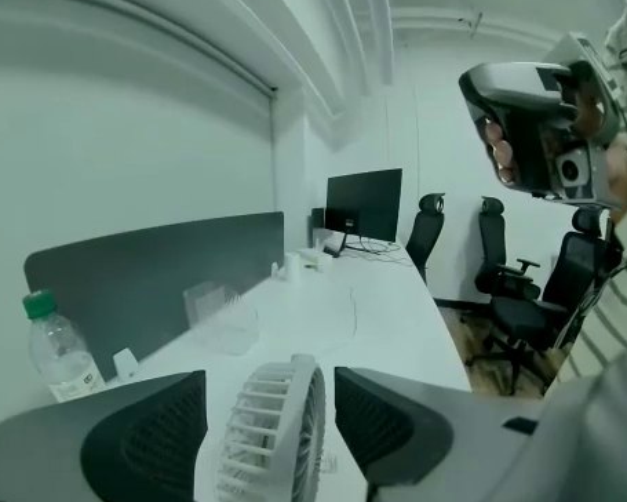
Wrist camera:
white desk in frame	Y
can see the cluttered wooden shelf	N
